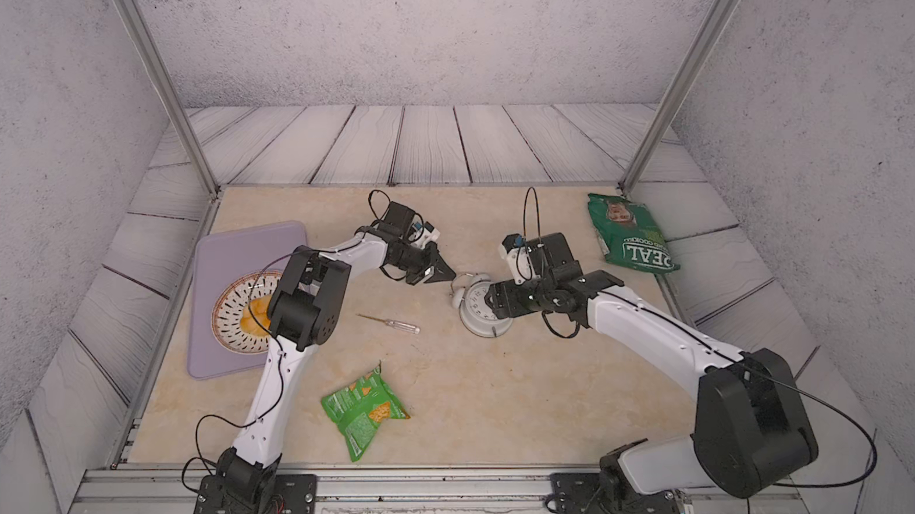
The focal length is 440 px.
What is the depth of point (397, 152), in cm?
118.7
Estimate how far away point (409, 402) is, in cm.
85.8
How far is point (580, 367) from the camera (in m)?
0.907
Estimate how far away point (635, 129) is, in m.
1.134
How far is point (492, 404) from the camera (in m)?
0.854
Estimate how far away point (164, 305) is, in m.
1.047
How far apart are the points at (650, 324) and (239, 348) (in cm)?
74.4
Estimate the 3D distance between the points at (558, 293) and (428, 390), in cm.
36.4
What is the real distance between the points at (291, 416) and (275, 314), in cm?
31.5
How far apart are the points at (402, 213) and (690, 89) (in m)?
0.728
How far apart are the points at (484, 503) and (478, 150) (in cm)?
80.2
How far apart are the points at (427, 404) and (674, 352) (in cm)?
48.8
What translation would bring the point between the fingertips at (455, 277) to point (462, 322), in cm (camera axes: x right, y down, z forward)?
1.1, 9.3, -4.3
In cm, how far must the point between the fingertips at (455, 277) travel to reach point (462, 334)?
12.9
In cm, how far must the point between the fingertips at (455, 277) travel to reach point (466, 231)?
16.2
